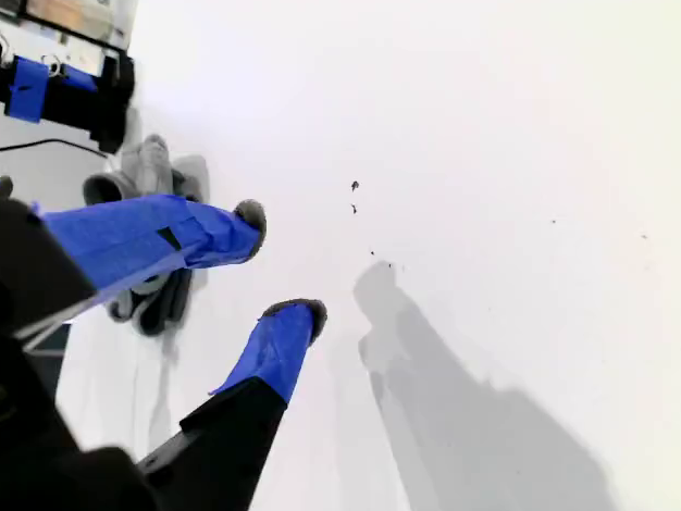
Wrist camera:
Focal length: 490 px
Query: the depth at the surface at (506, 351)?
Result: about 10.8 centimetres
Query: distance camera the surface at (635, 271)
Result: about 8.9 centimetres
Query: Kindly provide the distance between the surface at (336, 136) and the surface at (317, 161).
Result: about 1.3 centimetres
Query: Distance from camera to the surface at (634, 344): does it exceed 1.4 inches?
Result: yes
